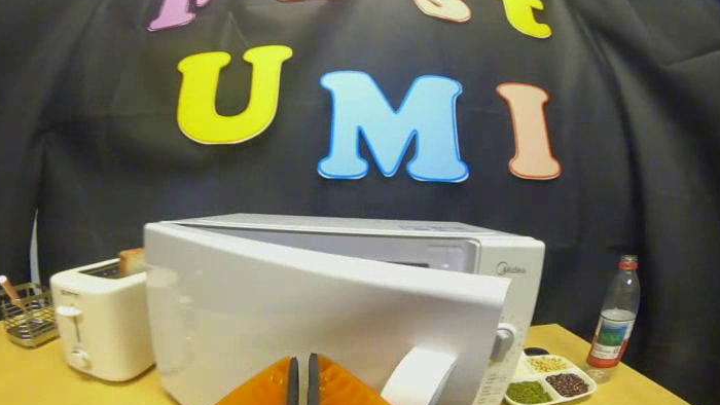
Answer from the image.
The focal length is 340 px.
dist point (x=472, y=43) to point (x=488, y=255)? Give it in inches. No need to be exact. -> approx. 32 in
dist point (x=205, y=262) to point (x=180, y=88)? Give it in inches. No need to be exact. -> approx. 30 in
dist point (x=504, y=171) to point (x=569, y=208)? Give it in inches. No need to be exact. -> approx. 9 in
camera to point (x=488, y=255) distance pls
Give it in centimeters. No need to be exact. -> approx. 28 cm
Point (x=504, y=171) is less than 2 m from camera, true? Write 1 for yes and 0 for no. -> 1
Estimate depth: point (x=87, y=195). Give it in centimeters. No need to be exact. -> approx. 68 cm
